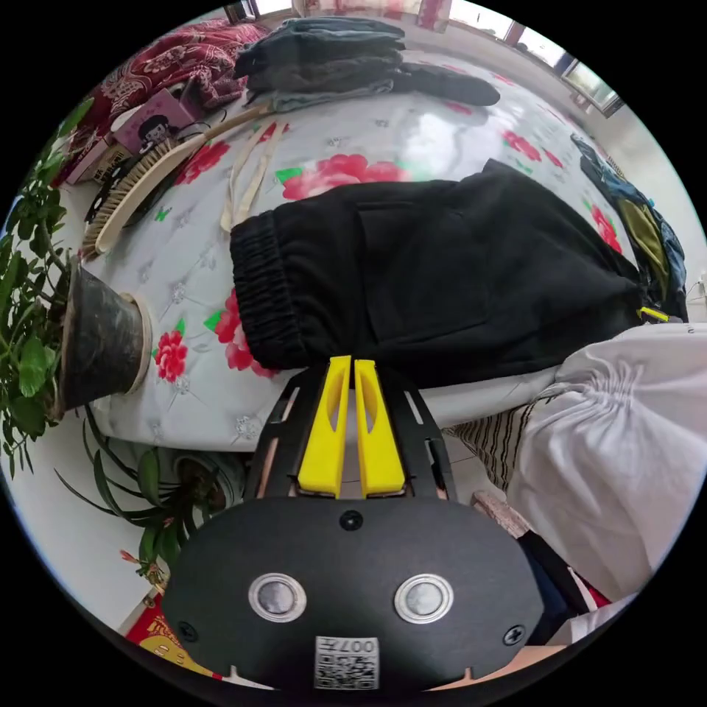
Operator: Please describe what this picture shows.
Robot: A gripper with yellow jaws faces a black garment lying on a floral-covered surface, with folded clothes, a brush and leafy plants nearby.
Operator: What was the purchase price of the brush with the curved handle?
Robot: The photo cannot show that.
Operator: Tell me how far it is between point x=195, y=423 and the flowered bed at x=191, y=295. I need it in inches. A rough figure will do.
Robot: I'd say 9 inches.
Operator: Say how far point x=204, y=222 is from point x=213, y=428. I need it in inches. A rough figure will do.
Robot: About 16 inches, straight-line.
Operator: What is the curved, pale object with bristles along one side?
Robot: A brush.
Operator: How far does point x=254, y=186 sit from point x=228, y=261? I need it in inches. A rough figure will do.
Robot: About 7 inches apart.
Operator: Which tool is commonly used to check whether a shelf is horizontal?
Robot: A spirit level.
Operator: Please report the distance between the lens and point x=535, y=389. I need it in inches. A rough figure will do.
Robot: The depth is 12 inches.
